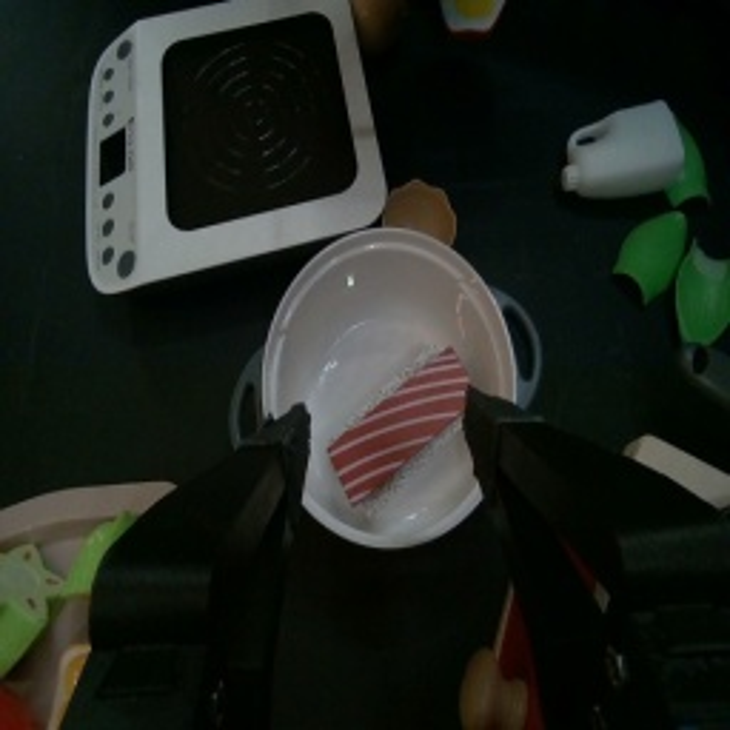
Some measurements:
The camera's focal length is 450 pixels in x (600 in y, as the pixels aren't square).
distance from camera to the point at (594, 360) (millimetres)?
257 millimeters
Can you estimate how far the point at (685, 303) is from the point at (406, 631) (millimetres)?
213 millimeters
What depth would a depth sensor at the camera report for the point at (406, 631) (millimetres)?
218 millimeters
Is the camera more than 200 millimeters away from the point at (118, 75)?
Yes
